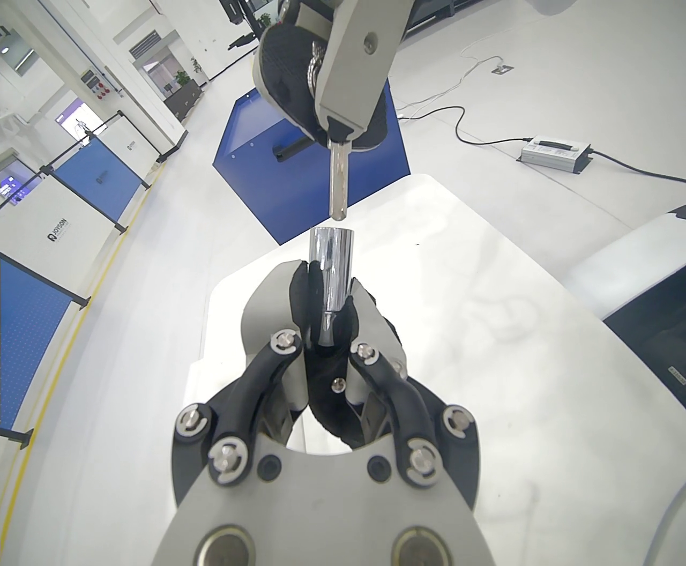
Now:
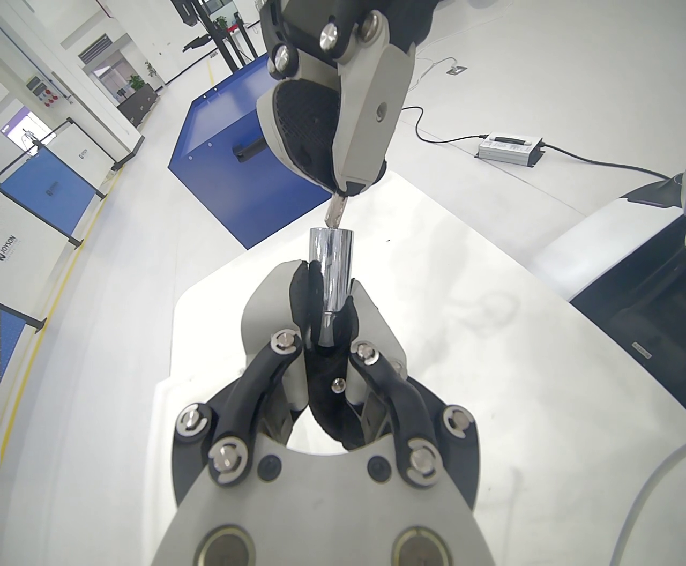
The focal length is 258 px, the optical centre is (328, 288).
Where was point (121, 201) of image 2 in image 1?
[164, 192]
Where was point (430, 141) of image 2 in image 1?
[470, 143]
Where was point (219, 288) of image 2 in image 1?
[251, 280]
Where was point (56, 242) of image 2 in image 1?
[103, 227]
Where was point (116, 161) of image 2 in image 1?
[160, 153]
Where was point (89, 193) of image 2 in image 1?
[135, 182]
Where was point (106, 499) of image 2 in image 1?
[132, 469]
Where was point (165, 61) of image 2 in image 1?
[210, 57]
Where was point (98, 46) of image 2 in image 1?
[148, 42]
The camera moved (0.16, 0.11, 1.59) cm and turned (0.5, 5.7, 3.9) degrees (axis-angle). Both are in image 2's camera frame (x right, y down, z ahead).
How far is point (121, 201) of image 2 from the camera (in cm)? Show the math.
In image 1: (164, 192)
Lens distortion: too large to triangulate
Depth ≈ 360.3 cm
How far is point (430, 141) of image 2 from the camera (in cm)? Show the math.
In image 1: (470, 143)
Lens distortion: small
Without the rotation = (470, 143) rotated by (-0.5, -5.7, -3.9) degrees = (428, 144)
Parallax in y = 144 − 141 = 3 px, too small to triangulate
Depth ≈ 159.4 cm
